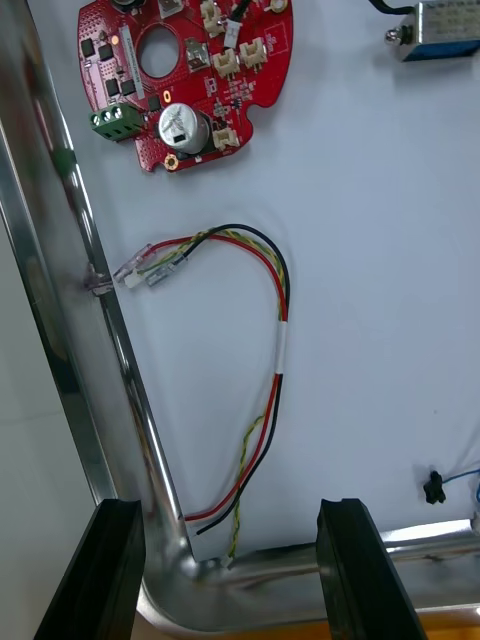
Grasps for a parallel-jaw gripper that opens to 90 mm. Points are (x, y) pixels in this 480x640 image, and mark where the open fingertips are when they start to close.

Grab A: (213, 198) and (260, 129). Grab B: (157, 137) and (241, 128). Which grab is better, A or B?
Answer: B

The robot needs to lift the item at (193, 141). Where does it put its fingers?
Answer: [[197, 77], [207, 180]]

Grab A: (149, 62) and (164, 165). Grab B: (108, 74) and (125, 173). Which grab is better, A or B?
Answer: B

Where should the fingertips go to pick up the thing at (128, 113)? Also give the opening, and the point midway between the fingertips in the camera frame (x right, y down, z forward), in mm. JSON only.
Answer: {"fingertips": [[110, 85], [132, 162]], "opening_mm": 32, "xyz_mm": [-46, -82, 164]}

